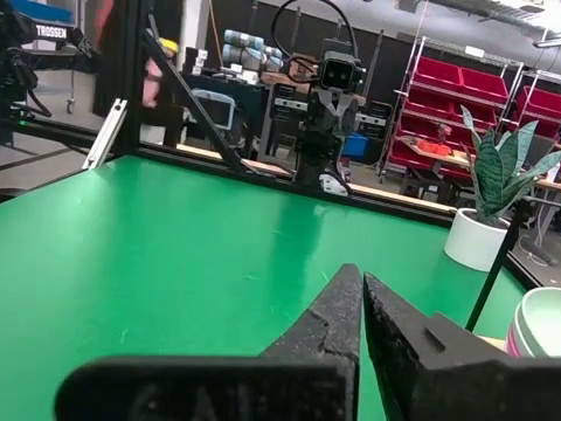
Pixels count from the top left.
Query: Say whether the surface at (387,25) is located less than 2m from the camera that shot this.
Result: no
Query: I'd like the distance from the camera to the surface at (539,237).
Result: approximately 3.13m
Query: Is the surface at (212,73) less than 1.4m out from the lens?
Result: no
